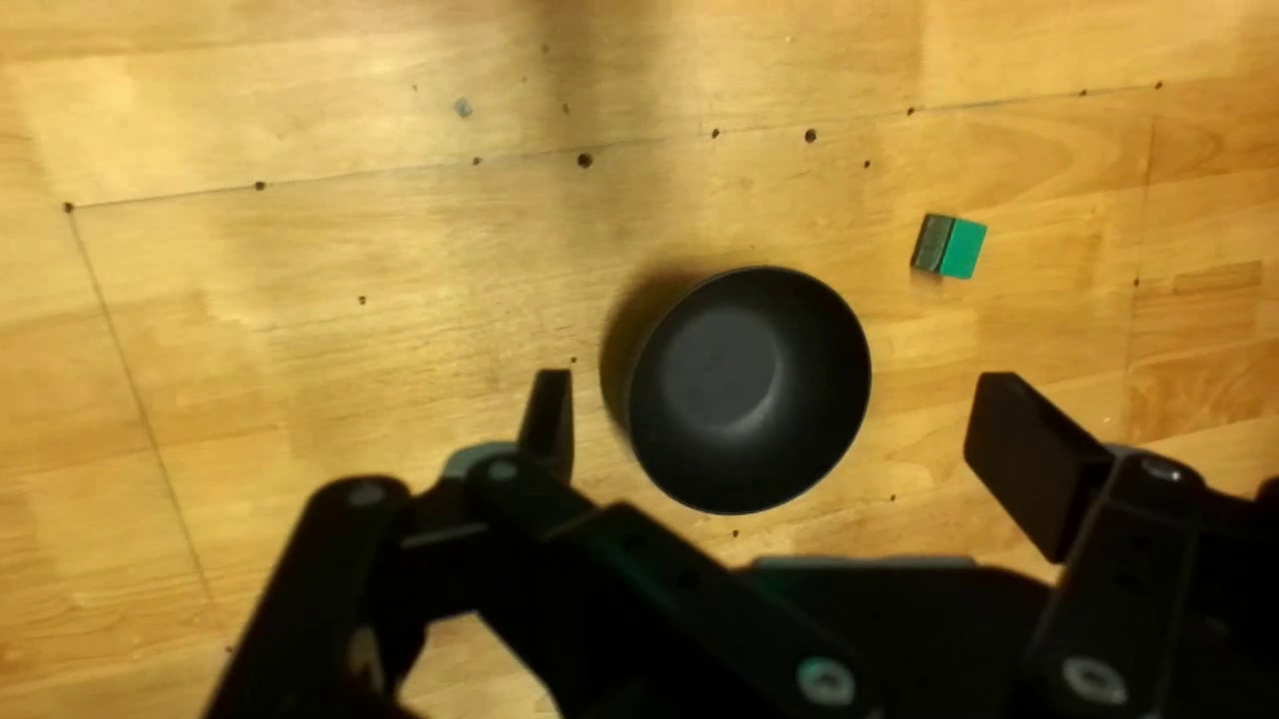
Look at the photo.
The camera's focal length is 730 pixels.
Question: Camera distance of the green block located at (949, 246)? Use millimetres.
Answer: 519 millimetres

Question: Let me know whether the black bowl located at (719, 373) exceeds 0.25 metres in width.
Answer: No

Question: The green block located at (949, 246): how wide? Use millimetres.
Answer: 45 millimetres

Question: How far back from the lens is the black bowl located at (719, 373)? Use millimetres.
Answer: 522 millimetres

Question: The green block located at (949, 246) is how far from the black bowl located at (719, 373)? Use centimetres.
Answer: 18.6 centimetres

